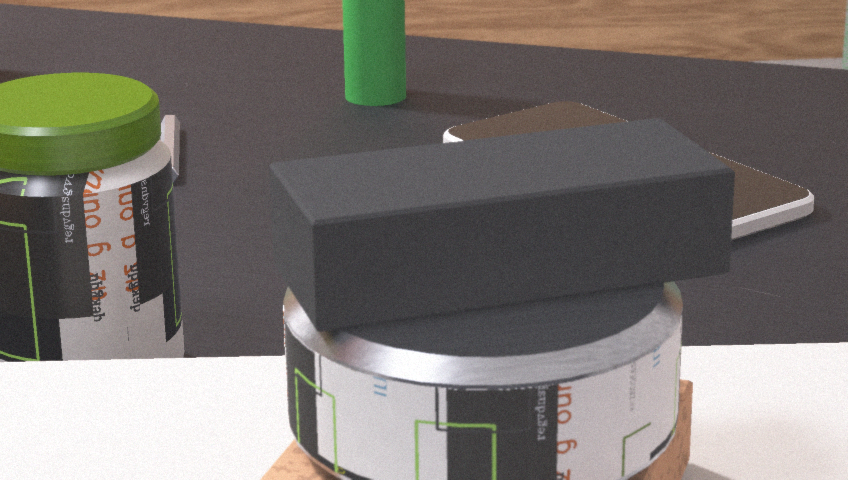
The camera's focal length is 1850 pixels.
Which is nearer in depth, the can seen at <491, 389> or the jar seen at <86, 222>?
can
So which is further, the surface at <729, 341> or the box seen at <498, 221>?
surface at <729, 341>
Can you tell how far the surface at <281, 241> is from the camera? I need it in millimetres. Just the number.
390
